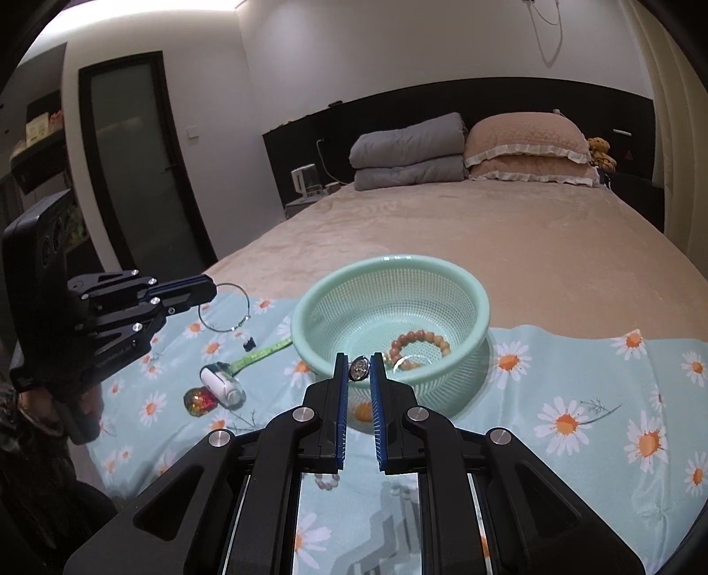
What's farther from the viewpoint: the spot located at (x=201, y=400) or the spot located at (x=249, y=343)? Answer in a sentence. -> It would be the spot located at (x=249, y=343).
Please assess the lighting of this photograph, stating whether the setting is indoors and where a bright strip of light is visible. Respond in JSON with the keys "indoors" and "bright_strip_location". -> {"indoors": true, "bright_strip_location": "upper left, near the ceiling"}
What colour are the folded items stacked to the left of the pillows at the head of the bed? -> The folded items are grey.
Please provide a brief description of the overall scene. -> The photograph shows a bedroom in which a floral cloth is spread over the near end of a large bed, with a perforated basket and several small objects resting on it. Black gripper jaws extend from the bottom of the view, and another dark mechanical gripper is visible at the left holding a thin ring. Pillows and folded bedding are arranged against a dark headboard in the background.
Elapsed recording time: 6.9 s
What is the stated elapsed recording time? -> The stated elapsed recording time is 6.9 s.
